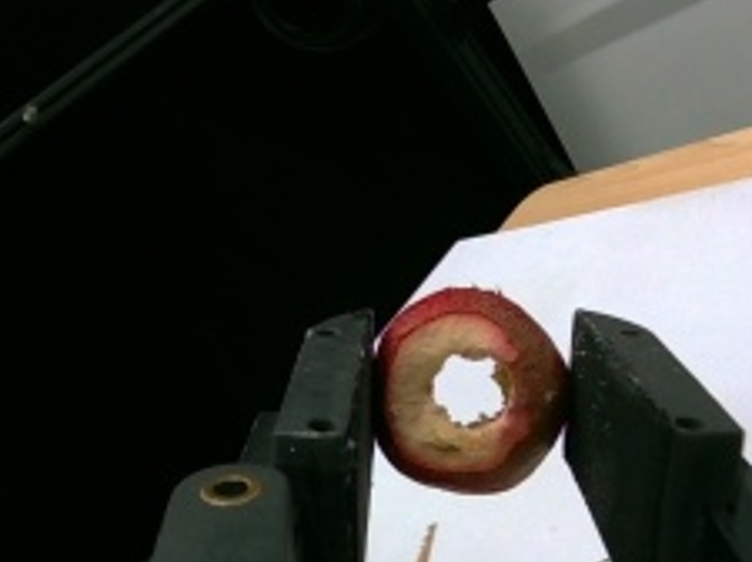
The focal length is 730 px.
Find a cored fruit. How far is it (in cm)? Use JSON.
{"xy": [472, 456], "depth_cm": 8.3}
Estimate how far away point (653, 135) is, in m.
1.67
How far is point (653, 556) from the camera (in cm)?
7.4
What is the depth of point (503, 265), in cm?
53.9
